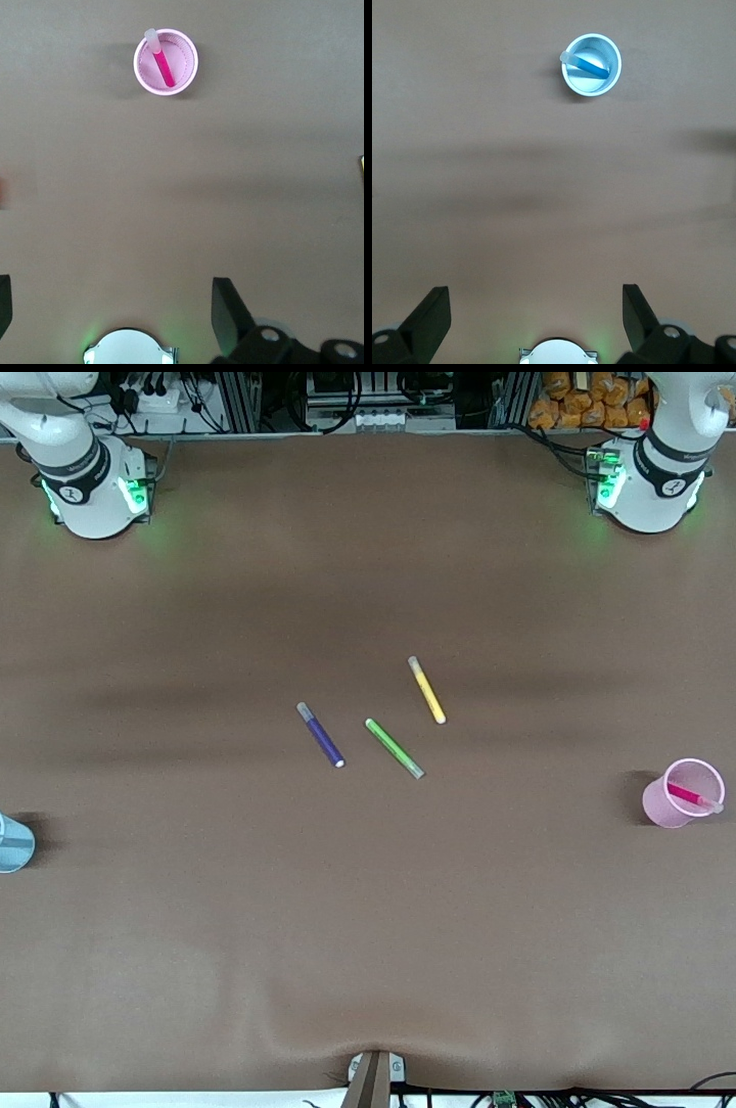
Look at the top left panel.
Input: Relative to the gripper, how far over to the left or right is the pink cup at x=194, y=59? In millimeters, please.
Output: Right by 96 mm.
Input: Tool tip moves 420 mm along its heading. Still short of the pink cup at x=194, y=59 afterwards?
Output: No.
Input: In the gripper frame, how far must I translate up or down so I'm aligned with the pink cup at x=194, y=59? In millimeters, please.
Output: Up by 187 mm.
